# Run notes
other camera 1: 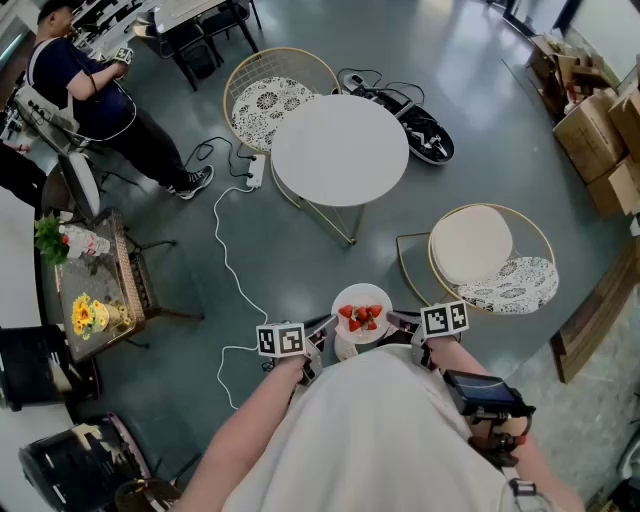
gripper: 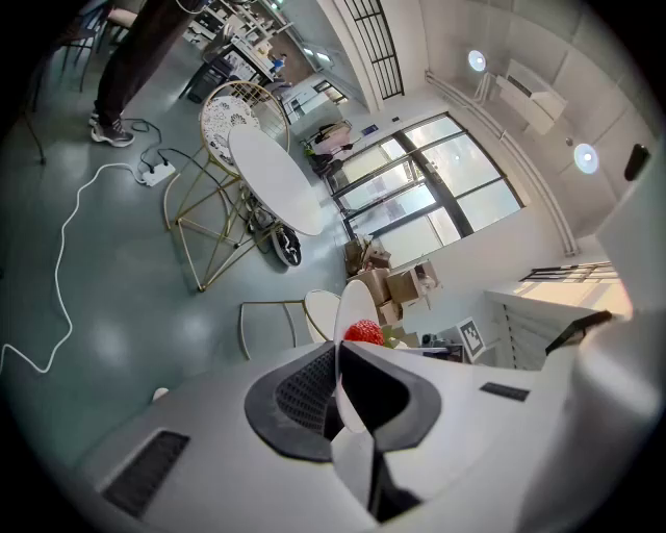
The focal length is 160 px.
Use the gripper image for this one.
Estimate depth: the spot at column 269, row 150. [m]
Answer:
0.49 m
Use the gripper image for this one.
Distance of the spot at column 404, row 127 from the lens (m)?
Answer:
3.55 m
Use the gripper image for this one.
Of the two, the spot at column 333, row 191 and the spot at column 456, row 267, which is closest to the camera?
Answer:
The spot at column 456, row 267
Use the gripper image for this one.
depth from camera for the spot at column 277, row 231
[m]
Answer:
1.23 m
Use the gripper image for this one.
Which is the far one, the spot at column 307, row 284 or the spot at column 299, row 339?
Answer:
The spot at column 307, row 284
